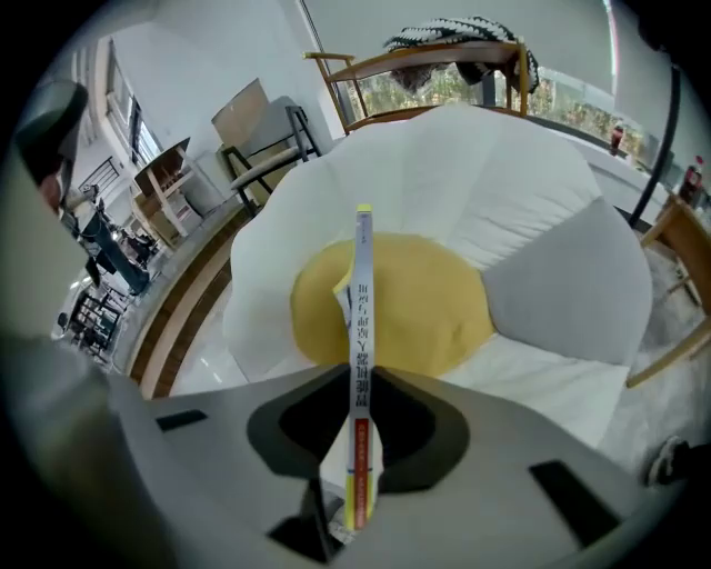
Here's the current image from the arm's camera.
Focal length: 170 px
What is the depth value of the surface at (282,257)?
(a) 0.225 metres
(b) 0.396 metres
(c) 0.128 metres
(b) 0.396 metres
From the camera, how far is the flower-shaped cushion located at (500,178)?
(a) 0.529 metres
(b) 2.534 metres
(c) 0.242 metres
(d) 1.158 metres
(c) 0.242 metres
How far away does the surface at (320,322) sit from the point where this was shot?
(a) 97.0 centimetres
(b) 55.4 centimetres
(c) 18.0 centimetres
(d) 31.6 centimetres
(d) 31.6 centimetres
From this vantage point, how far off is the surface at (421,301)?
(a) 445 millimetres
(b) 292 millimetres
(b) 292 millimetres
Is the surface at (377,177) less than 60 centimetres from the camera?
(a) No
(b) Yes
(b) Yes
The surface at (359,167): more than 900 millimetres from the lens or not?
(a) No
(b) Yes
(a) No
